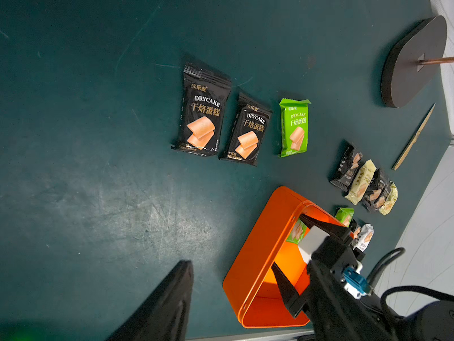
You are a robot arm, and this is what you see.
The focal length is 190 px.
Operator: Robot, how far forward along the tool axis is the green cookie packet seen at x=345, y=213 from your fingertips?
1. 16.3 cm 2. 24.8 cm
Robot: 2.
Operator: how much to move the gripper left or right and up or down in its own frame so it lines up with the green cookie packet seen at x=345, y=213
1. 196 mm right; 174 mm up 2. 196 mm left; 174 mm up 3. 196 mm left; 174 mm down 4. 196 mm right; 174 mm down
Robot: 4.
